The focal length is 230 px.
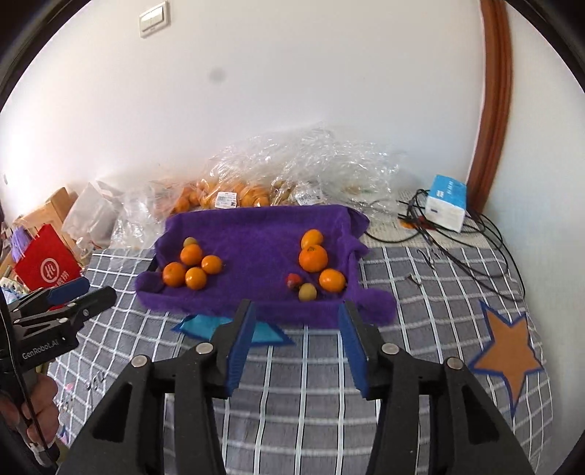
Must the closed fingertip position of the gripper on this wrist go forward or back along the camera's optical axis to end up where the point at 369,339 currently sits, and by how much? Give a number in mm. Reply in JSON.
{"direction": "back", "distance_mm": 41}

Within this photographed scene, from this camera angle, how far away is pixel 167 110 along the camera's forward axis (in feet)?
1.381

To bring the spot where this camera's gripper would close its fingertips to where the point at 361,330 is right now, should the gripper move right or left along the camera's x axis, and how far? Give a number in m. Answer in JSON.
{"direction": "right", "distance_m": 0.028}

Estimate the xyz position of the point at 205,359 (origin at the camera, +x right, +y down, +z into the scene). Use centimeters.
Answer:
(-3.2, 3.9, 6.8)

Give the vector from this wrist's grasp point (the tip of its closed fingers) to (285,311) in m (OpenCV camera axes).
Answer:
(-0.015, 0.041, 0.140)

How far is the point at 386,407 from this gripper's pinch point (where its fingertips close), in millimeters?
84

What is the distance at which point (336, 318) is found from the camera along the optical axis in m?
0.265

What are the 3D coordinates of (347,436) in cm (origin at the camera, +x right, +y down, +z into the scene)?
(5.3, 19.8, 17.1)

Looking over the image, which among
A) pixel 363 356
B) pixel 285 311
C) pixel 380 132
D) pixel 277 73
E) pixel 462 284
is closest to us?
pixel 363 356

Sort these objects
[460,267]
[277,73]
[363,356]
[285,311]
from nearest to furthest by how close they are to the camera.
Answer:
[363,356] → [285,311] → [460,267] → [277,73]

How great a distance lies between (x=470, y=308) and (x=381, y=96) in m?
0.449

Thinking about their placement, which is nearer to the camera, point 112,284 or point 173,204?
point 112,284

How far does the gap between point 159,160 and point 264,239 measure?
41.8 centimetres

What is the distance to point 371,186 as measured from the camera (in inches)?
17.64

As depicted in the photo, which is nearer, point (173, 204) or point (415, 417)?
point (415, 417)

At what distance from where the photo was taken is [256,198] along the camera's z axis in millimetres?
462

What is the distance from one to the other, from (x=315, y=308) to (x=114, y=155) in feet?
2.440

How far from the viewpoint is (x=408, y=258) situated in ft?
1.117

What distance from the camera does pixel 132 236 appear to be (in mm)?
403

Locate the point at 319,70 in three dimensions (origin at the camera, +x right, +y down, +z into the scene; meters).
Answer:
(0.046, -0.374, 0.362)

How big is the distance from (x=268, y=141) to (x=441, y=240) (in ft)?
1.312

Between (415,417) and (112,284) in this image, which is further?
(112,284)

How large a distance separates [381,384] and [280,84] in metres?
0.518

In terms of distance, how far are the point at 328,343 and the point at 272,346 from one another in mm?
70

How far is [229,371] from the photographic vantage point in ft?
0.217

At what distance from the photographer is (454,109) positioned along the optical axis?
36.5 cm

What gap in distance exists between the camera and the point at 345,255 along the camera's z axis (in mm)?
319
